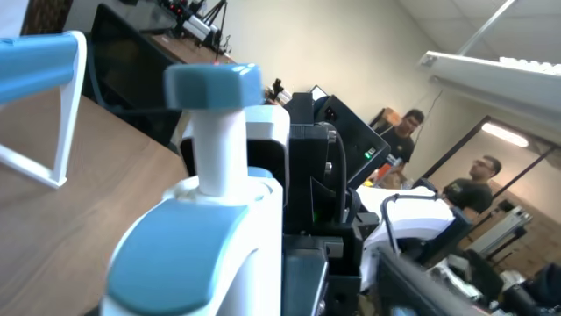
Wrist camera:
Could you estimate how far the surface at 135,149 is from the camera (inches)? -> Roughly 32.1 in.
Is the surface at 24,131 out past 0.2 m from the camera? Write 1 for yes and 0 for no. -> 1
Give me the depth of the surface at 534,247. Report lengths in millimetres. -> Roughly 2714 mm.
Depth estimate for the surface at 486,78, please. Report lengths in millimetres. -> Roughly 2166 mm.
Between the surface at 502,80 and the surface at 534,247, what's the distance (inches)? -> Roughly 70.0 in.
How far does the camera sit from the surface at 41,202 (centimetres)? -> Roughly 50.4 cm.
